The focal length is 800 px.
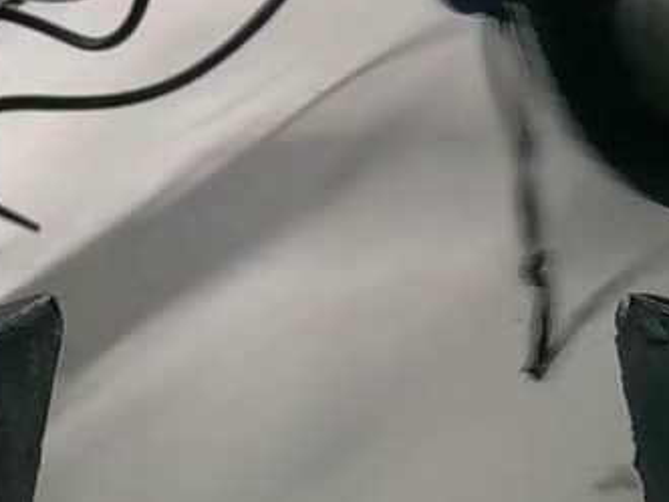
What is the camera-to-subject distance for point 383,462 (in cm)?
18.4

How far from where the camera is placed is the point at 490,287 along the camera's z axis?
20.6cm

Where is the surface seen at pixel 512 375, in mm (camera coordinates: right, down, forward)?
(40, 28, 187)

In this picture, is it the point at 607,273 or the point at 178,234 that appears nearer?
the point at 607,273

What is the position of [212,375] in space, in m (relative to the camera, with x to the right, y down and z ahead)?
(-0.035, 0.035, 0.222)

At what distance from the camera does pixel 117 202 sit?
30.2 centimetres

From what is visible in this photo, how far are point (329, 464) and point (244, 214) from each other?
0.342ft

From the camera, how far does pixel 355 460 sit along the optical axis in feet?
0.615

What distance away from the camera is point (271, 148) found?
0.287m

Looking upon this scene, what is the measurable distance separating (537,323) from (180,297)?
0.369 ft

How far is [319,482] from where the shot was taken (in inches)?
7.37

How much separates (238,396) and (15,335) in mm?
136

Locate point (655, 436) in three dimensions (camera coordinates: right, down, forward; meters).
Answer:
(0.036, 0.021, 0.094)

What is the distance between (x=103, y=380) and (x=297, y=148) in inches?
4.11

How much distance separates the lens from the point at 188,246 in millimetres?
267

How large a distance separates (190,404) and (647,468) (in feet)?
0.475

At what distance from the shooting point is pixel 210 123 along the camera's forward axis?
1.026ft

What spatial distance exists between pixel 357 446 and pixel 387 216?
0.075 meters

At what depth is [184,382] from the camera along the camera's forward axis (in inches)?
8.86
